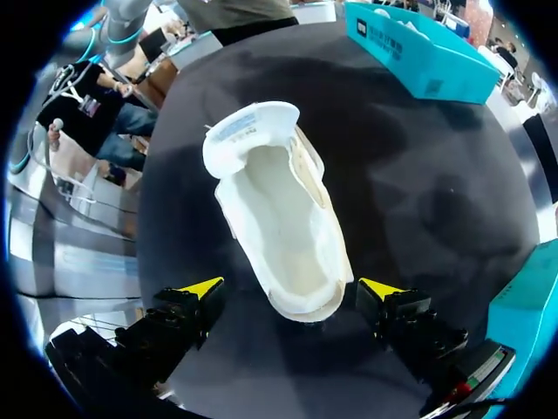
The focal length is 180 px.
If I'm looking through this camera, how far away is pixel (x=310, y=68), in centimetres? Roughly 32.0 centimetres from the viewpoint.
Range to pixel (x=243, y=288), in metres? It's 0.230 metres away.
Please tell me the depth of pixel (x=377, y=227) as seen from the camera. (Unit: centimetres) Pixel (x=377, y=227) sits about 21.7 centimetres away.
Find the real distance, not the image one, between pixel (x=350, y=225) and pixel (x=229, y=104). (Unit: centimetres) Estimated: 34.5 centimetres.
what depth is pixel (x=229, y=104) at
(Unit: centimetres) I'd estimate 33.1 centimetres.
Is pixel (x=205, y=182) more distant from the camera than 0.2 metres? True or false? True
